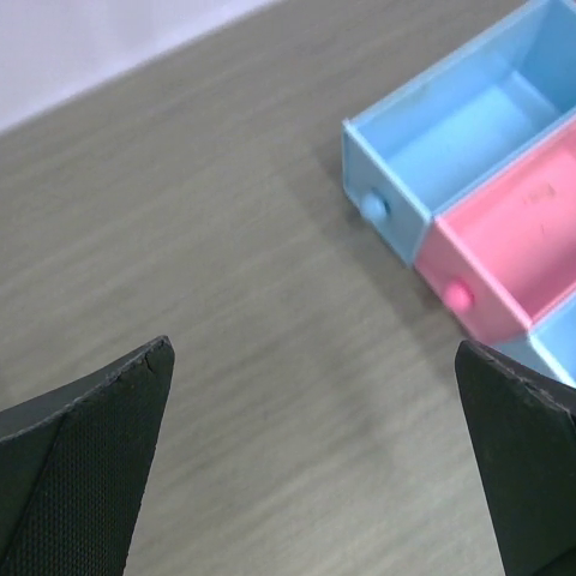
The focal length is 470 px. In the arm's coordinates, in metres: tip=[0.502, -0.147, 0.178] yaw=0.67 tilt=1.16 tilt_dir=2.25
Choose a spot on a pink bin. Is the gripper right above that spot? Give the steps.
Pink bin: pixel (516, 246)
Going straight down, the gripper lands at: (328, 387)
Gap right in the picture ≈ 0.129 m
Gap up in the picture ≈ 0.092 m
Picture right, in the arm's axes = (cos(yaw), sin(yaw)) = (cos(0.67), sin(0.67)) = (0.784, 0.621)
Picture up, in the arm's axes = (-sin(yaw), cos(yaw)) = (-0.621, 0.784)
Move = gap right × picture right + gap up × picture up = 0.129 × (0.784, 0.621) + 0.092 × (-0.621, 0.784) = (0.044, 0.152) m
New position = tip + move = (0.502, -0.147) + (0.044, 0.152) = (0.546, 0.005) m
Length of the move = √(0.044² + 0.152²) = 0.158 m
Lined up (within 0.02 m)? 0.158 ≥ 0.02, so no
